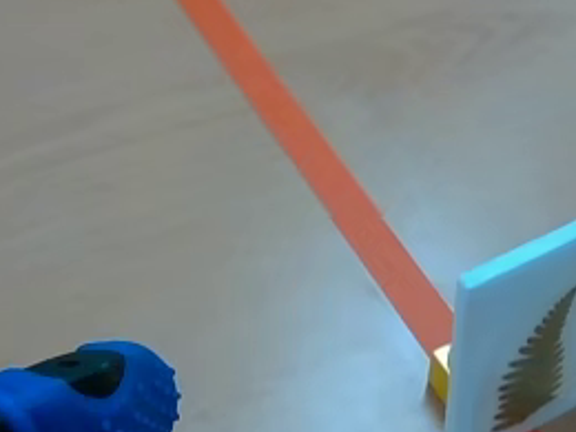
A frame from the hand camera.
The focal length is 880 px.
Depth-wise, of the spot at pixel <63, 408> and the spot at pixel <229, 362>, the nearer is the spot at pixel <63, 408>.
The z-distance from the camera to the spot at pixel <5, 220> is 36 cm.
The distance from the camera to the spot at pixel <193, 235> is 36 cm.
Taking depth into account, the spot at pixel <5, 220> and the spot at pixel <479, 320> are 21 cm apart.
